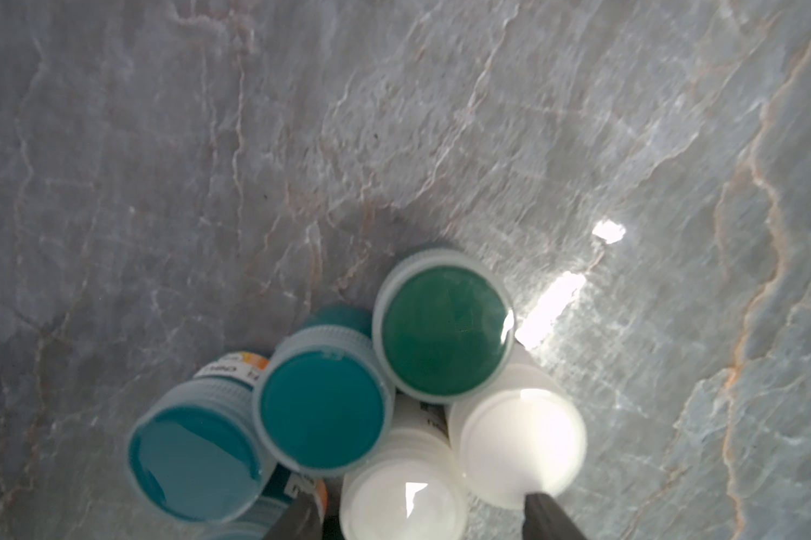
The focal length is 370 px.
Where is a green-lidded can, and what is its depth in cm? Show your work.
Location: (444, 324)
Endpoints: (385, 279), (497, 375)
Span in the image = √((497 - 385)² + (375 - 279)²) = 148 px
Real span ≈ 3.4 cm
Distance = focal length · real span / span in the image = 370 · 3.4 / 148 = 8.5 cm
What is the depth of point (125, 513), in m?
0.13
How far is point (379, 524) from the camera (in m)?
0.10
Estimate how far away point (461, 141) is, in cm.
10.3
